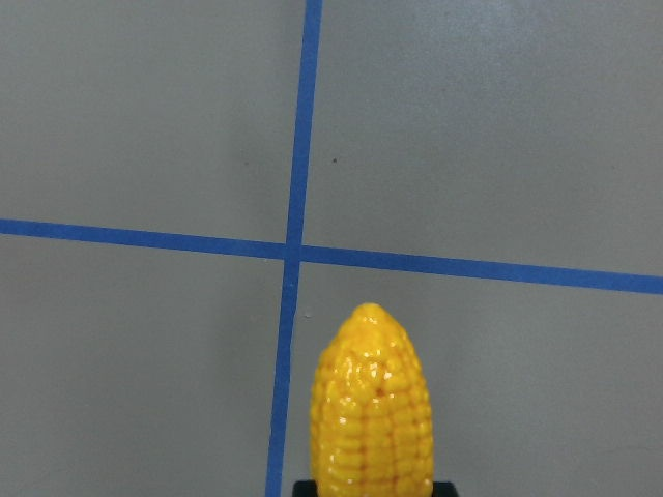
Input: Guess how far point (599, 16) is from the lens. Roughly is fine.
Output: Point (599, 16) sits about 26 cm away.
Input: Checking: how far is point (6, 245) from my camera right now? Roughly is fine.
Output: Estimated at 32 cm.
Input: Need depth of point (547, 104) from the camera. Roughly is fine.
Output: Close to 27 cm.
Input: Report the depth value at point (597, 166). Roughly is fine.
Output: I'd say 27 cm.
